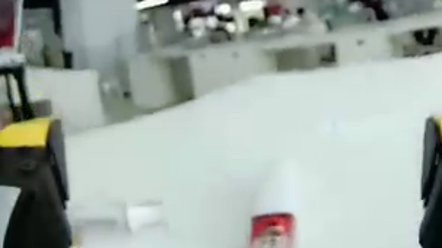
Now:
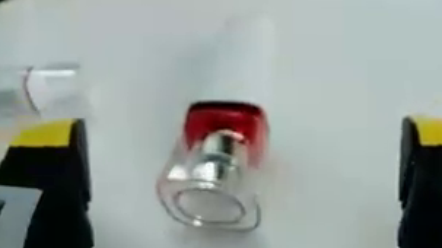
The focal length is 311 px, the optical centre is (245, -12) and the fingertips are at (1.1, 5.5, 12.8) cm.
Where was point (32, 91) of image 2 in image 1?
[130, 219]
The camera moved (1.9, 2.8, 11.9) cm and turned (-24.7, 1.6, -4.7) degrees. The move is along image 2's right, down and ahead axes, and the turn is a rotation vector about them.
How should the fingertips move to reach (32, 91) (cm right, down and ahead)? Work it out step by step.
Same point in image 1: (130, 219)
Lens distortion: too large to triangulate
Depth by eye ≈ 16.8 cm
Right of the camera ≈ -14.6 cm
Down from the camera ≈ 7.1 cm
Offset = (right, down, depth) - fingertips = (-14.6, 7.1, 16.8) - (1.1, 5.5, 12.8) = (-15.7, 1.6, 4.0) cm
Would the fingertips close on that exact spot? no
